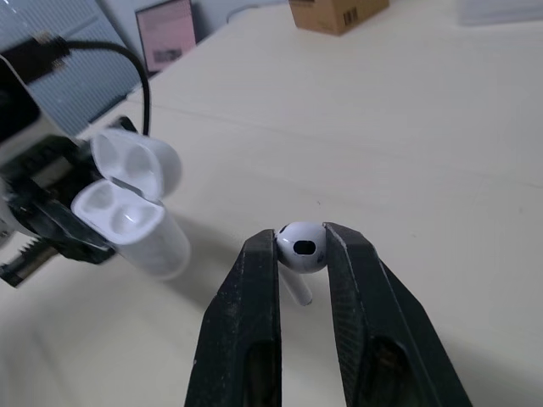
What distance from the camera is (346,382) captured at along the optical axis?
0.229ft

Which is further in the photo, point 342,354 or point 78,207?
point 78,207

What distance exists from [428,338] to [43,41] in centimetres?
21.0

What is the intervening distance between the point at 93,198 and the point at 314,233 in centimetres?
11.6

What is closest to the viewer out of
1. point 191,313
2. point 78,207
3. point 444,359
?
point 444,359

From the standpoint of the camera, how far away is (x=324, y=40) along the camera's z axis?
532mm

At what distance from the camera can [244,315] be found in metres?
0.063

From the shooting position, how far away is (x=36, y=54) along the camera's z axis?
6.56 inches

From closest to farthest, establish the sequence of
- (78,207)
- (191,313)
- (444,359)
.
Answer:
(444,359)
(78,207)
(191,313)

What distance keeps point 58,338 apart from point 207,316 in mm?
316

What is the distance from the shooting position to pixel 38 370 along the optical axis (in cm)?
28.4

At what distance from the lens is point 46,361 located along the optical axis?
289 mm

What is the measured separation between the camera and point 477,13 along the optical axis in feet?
1.300

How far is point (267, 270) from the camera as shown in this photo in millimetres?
73

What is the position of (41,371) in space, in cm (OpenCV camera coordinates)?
(-19.8, 14.4, 28.2)

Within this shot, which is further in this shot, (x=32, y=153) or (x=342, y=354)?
(x=32, y=153)

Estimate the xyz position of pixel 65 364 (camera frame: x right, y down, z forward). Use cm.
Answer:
(-17.5, 13.6, 27.9)

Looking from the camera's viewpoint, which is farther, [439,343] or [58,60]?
[58,60]

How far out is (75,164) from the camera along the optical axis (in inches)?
7.34

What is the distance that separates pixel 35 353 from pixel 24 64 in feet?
0.859

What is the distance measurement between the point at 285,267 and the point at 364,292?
0.040m

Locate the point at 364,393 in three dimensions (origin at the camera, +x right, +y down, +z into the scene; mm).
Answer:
(18, 37, 65)

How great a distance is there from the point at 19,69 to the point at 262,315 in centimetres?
18.1
